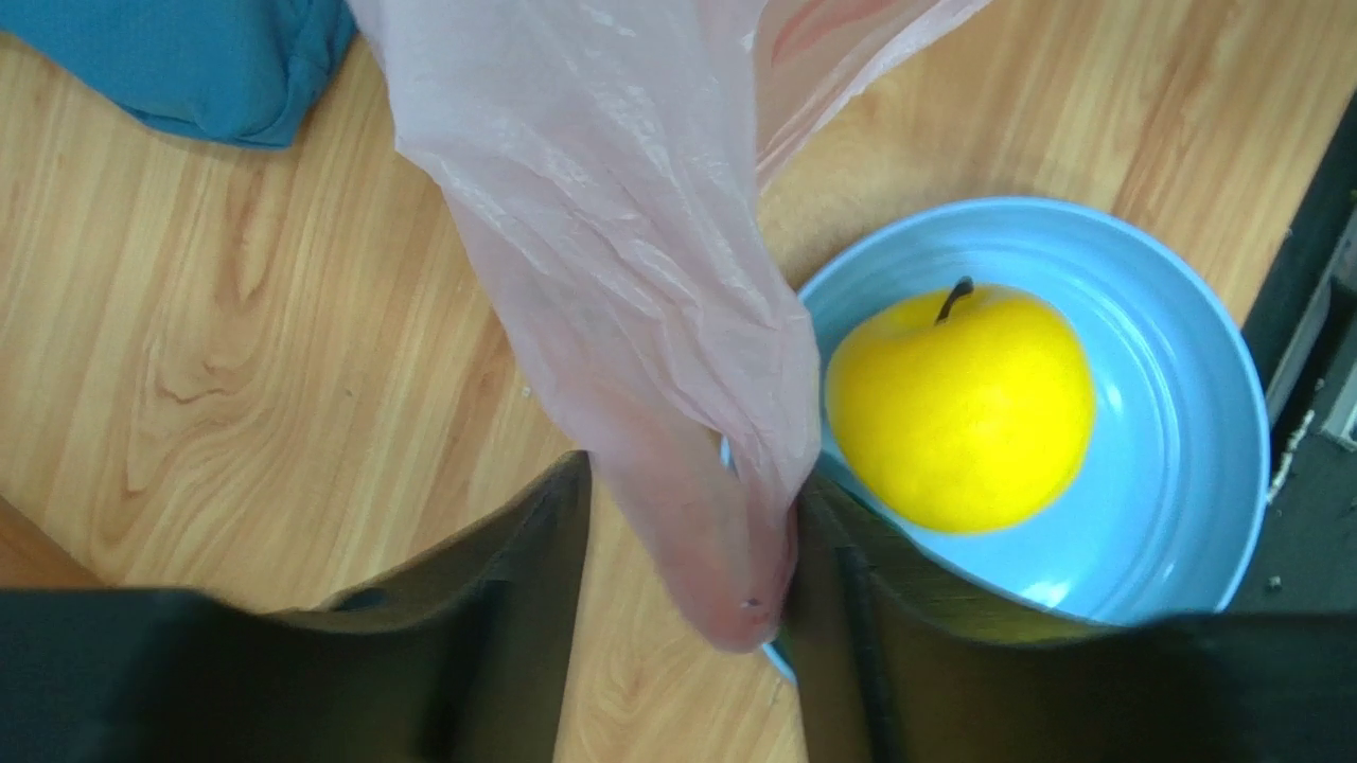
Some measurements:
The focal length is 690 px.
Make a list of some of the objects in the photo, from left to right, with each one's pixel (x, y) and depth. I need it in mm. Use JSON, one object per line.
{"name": "blue cloth", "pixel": [249, 73], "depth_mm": 205}
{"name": "yellow apple", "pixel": [968, 407], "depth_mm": 188}
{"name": "light blue plate", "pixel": [1163, 513], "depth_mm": 268}

